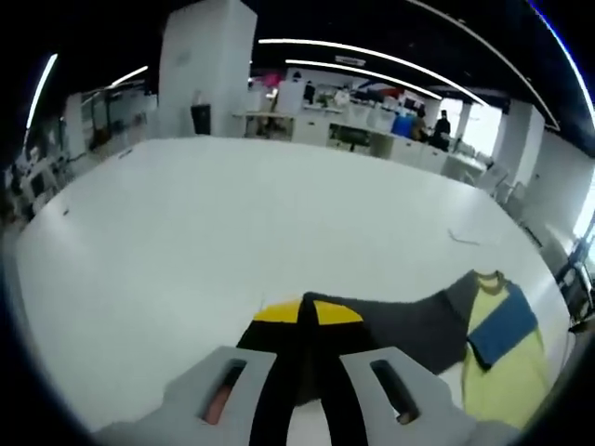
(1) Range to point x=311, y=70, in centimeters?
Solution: Around 521.2 cm.
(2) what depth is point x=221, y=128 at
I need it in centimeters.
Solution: 222.4 cm from the camera.
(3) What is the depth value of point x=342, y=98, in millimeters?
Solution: It's about 5010 mm away.
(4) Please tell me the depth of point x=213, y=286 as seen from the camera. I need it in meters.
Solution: 0.256 m, roughly.
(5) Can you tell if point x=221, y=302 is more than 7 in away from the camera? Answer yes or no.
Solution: yes
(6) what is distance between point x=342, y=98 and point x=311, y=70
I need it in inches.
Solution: Estimated: 65.2 in.
